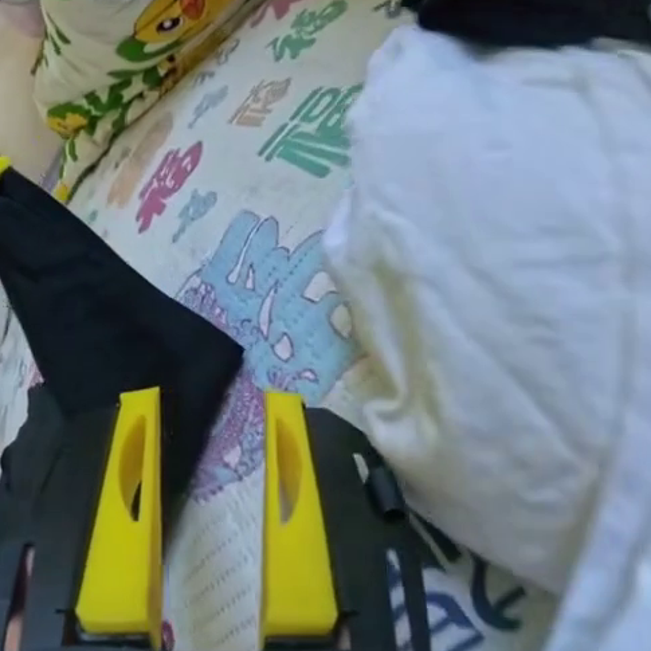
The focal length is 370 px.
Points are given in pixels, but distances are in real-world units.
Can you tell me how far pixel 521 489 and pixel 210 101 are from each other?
2.087 ft

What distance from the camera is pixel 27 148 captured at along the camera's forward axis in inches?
56.97

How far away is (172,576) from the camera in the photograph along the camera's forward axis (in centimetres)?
19.9

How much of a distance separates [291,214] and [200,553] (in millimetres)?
257

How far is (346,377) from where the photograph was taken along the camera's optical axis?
20.5 centimetres

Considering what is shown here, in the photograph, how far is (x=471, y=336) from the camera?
0.101 m

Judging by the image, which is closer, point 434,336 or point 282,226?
point 434,336

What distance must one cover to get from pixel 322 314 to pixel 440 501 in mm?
145

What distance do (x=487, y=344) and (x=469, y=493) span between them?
4.2 centimetres

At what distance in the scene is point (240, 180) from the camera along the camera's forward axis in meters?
0.368

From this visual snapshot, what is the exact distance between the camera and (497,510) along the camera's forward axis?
9.4 centimetres

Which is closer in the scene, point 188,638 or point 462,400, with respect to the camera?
point 462,400

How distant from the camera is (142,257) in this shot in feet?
1.400

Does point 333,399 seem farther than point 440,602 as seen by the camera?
Yes

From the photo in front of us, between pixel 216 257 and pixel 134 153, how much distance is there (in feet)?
1.793

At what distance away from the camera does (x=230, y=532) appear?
0.194 m

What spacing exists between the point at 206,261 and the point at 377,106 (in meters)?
0.235

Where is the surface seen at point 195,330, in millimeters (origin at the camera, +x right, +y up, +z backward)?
(-84, -2, -237)

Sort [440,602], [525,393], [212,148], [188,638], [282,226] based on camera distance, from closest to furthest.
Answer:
[525,393] → [440,602] → [188,638] → [282,226] → [212,148]

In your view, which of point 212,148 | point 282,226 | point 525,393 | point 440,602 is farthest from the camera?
point 212,148

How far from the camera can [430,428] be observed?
11.0 centimetres

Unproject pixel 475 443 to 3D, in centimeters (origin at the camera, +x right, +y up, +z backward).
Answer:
(4.2, -3.0, -9.8)

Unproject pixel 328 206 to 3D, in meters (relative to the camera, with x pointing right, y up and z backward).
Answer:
(0.005, 0.088, -0.280)
